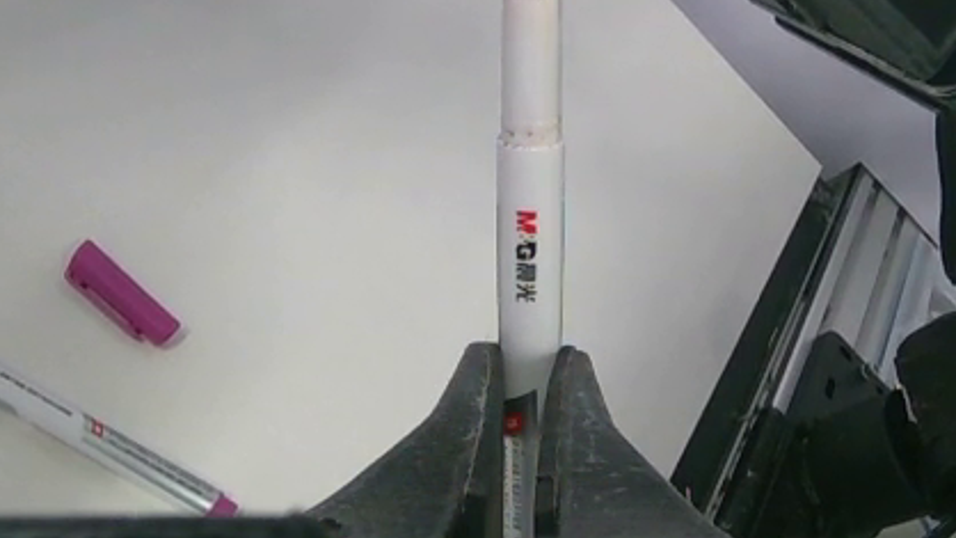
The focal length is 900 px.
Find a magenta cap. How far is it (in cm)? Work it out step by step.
Position in the image: (97, 273)
Endpoints: (74, 256), (170, 340)
Size in the image = √((170 − 74)² + (340 − 256)²) = 128 px
Physical size ≈ 4.2 cm
Distance = focal length × physical size / size in the image = 900 × 4.2 / 128 = 29.5 cm
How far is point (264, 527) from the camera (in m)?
0.037
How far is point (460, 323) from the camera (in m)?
0.391
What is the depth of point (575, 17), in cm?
55.4
